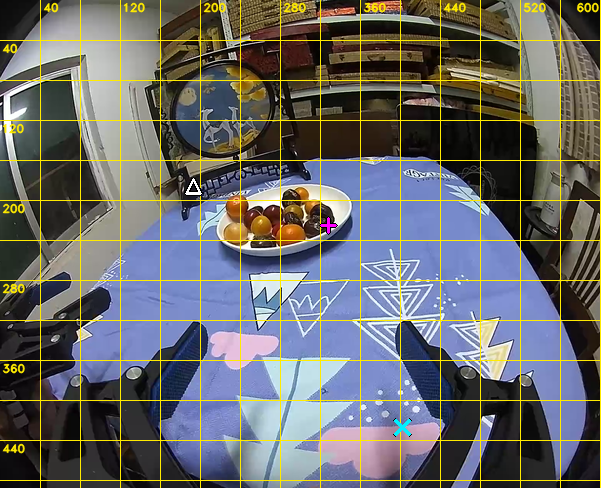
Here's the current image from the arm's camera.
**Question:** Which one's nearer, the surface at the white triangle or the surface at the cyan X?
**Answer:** surface at the cyan X

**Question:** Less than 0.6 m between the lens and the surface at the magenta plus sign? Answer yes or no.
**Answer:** yes

